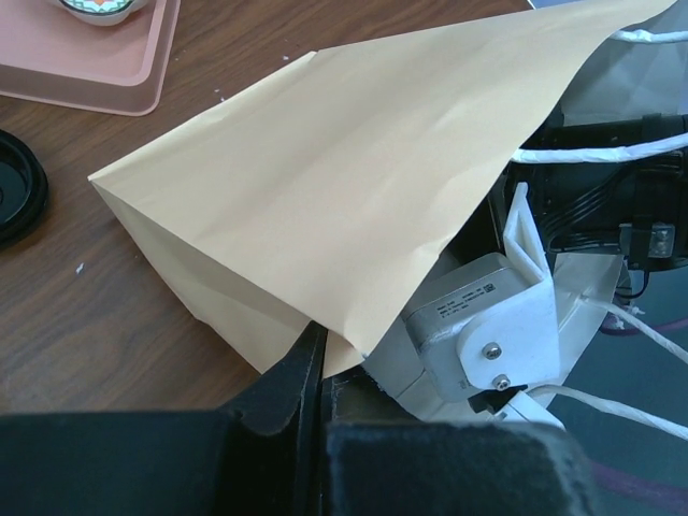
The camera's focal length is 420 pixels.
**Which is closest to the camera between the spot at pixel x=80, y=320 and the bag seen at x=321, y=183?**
The bag seen at x=321, y=183

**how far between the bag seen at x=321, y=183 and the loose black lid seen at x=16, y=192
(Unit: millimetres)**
276 millimetres

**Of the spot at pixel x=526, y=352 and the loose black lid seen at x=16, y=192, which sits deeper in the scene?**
The loose black lid seen at x=16, y=192

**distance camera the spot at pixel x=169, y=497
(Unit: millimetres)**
30 millimetres

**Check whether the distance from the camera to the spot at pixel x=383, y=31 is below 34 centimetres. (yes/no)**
No

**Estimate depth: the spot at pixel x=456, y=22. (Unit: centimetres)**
52.5 centimetres

